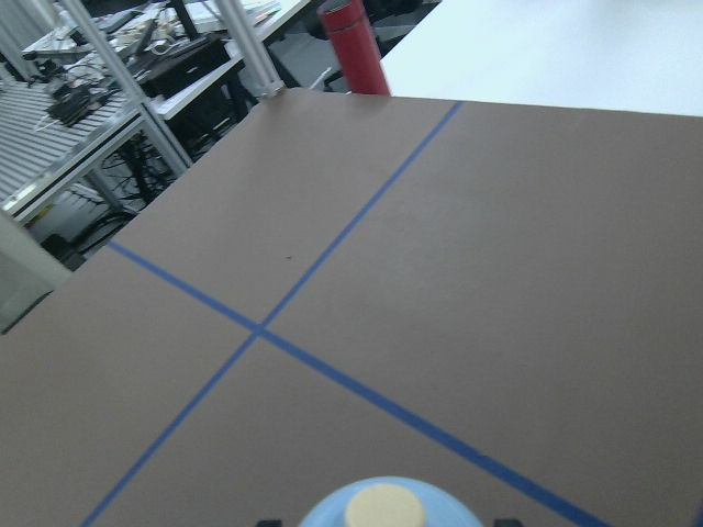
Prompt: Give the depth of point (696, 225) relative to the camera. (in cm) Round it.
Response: 42 cm

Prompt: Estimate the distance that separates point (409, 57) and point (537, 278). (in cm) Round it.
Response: 64 cm

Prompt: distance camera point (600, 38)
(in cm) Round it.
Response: 76 cm

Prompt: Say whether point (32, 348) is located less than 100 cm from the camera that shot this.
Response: Yes

